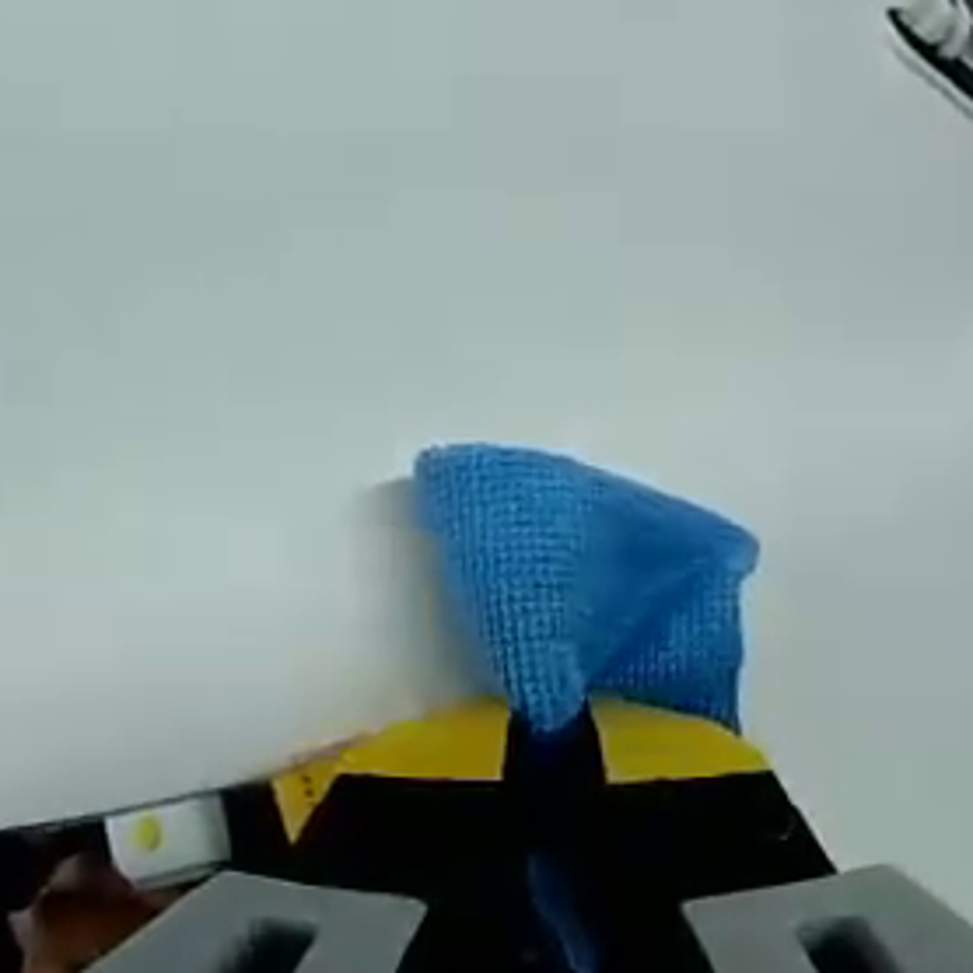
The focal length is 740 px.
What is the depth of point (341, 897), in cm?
6.3
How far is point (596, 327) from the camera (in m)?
0.184
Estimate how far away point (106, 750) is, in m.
0.099
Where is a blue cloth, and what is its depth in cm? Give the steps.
Position in the image: (596, 586)
Opposite edges: (560, 728), (591, 467)
Apparent size = √((591 − 560)² + (728 − 467)²) = 263 px
Actual size ≈ 4.5 cm
Depth = focal length × actual size ÷ apparent size = 740 × 4.5 ÷ 263 = 12.7 cm
